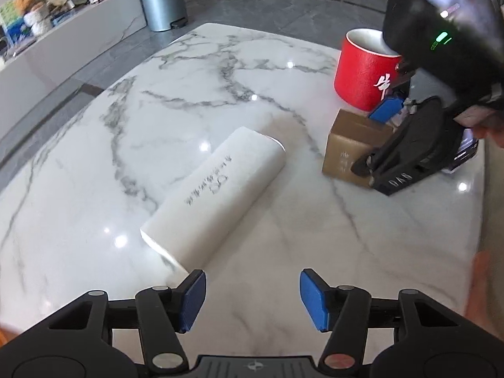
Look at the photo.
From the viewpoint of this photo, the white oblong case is 9.8 inches away.
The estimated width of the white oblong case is 2.4 inches.
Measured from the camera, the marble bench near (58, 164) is 13.1 inches away.
